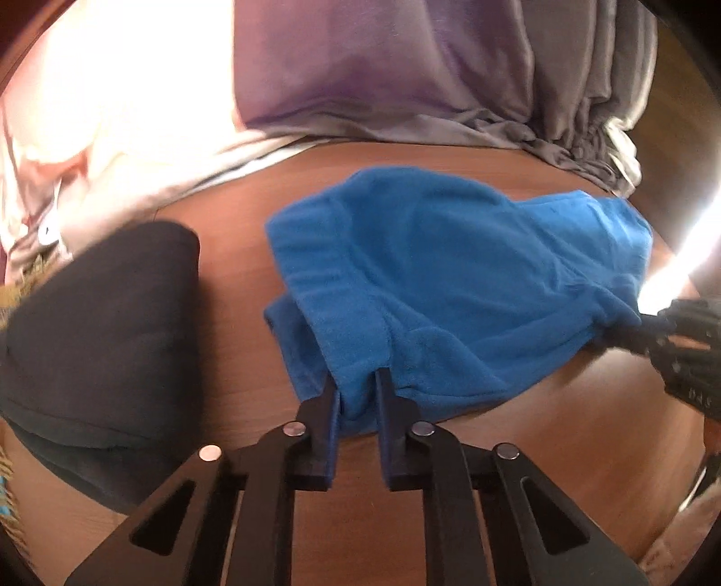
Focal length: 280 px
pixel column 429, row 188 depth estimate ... 169 millimetres.
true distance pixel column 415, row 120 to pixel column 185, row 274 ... 391 millimetres.
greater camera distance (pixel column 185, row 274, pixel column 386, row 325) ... Pixel column 185, row 274.
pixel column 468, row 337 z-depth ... 153 millimetres.
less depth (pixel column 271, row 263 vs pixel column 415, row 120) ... Pixel column 271, row 263.
